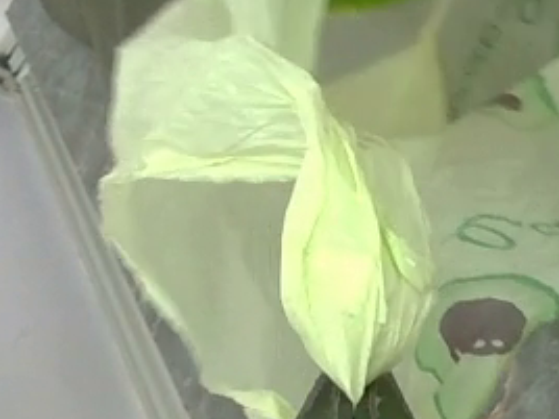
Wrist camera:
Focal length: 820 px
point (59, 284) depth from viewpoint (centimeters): 69.5
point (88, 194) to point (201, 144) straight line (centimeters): 53.2
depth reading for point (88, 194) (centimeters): 67.4
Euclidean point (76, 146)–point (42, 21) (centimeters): 15.8
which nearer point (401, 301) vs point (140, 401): point (401, 301)
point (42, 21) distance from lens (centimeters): 78.9
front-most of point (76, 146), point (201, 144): point (201, 144)
